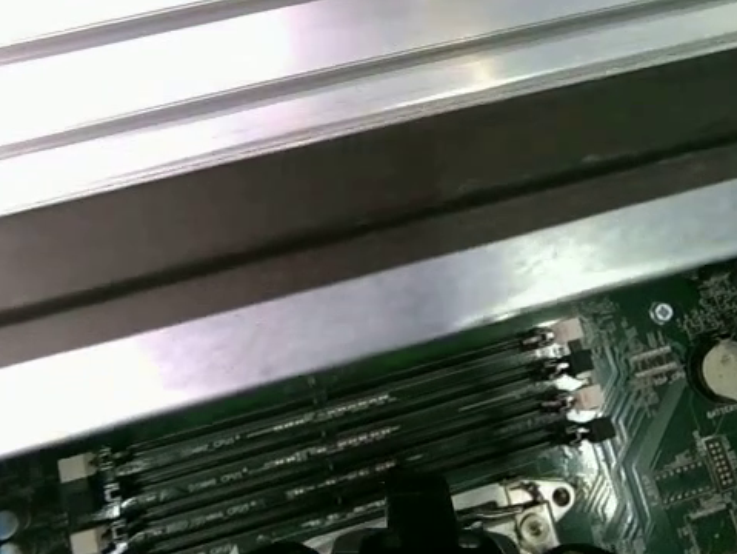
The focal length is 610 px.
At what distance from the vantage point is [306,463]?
0.19 m

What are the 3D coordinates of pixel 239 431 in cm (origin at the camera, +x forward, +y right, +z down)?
(19.1, -4.0, 4.8)

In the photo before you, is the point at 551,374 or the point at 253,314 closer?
the point at 253,314

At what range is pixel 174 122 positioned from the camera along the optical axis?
0.23m

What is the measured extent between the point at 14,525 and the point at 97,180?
116mm

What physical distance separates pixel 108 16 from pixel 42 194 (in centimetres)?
7.5

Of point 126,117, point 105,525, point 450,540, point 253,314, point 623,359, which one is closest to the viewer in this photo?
point 253,314

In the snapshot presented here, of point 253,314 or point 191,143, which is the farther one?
point 191,143

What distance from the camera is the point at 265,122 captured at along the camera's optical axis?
0.765 feet

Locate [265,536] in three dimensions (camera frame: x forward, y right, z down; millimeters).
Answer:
(186, -31, 78)

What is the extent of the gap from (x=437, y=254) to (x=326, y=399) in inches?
5.86

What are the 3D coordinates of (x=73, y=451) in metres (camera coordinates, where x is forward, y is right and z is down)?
(0.176, -0.084, 0.050)

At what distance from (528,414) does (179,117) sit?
0.547ft

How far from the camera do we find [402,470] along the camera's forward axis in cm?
19.1

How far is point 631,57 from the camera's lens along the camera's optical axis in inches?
9.55

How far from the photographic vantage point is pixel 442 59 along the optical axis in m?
0.24

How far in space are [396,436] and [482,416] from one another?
0.092 feet

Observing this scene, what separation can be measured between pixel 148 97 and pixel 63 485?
0.459ft

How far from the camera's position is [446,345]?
198mm

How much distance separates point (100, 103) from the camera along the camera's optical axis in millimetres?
231

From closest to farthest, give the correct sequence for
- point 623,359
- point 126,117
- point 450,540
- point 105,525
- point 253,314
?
point 253,314, point 450,540, point 105,525, point 623,359, point 126,117

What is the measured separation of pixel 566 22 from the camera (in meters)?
0.25
